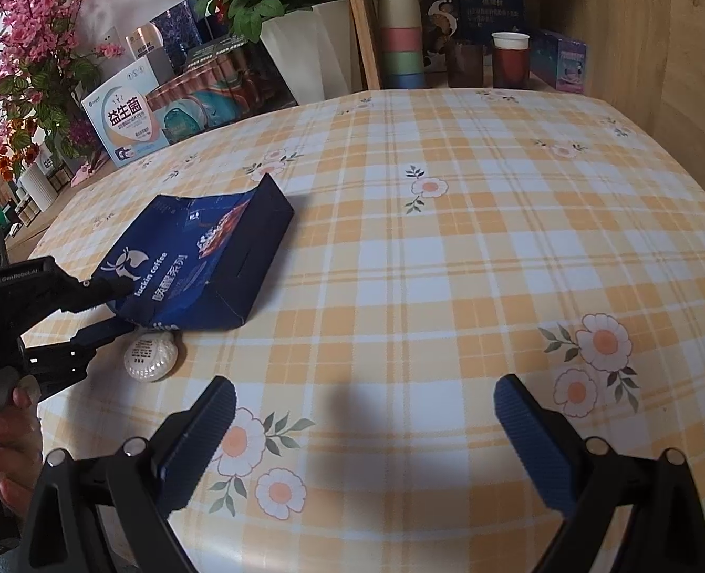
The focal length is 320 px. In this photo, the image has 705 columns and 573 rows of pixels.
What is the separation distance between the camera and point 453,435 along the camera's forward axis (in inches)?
5.30

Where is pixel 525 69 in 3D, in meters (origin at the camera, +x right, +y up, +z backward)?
(0.287, 0.369, -0.398)

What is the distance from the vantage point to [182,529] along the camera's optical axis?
0.396 feet

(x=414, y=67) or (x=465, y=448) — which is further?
(x=414, y=67)

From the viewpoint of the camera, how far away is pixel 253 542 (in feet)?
0.378

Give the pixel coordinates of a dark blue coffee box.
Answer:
[197,262]

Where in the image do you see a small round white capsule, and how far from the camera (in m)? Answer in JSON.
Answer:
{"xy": [150, 355], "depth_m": 0.182}

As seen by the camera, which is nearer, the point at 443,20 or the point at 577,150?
the point at 577,150

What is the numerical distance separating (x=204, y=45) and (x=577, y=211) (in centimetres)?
78.6

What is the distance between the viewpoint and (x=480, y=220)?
0.219 metres

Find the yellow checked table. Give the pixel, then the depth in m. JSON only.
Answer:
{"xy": [470, 268], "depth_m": 0.193}

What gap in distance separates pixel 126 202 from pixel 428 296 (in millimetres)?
470

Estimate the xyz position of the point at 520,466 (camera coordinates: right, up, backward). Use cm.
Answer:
(7.6, -8.2, -11.7)

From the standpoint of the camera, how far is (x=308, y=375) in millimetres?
170

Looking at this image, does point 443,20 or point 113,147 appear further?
point 113,147

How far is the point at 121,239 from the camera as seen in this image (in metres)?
0.231

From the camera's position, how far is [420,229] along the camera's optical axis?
0.224m

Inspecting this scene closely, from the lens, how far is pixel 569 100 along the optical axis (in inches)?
14.23

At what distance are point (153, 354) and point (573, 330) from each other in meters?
0.260

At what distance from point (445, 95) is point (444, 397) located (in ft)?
1.390
